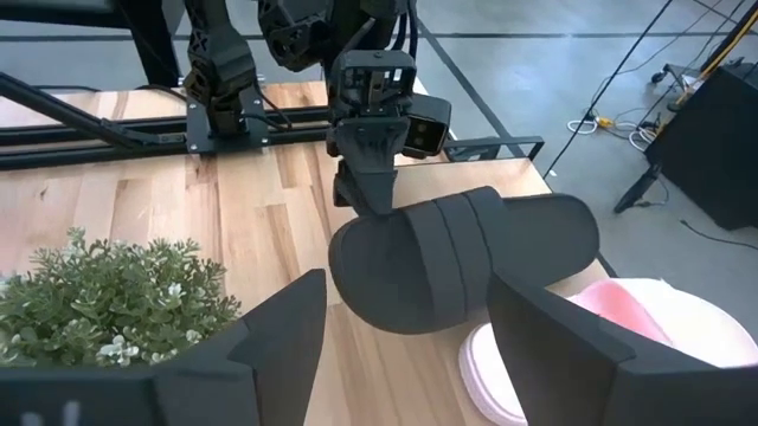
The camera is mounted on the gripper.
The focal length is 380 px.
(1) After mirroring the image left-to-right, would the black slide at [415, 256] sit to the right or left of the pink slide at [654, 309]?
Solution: right
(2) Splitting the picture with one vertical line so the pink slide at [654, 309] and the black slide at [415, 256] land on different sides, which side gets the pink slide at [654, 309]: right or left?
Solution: right
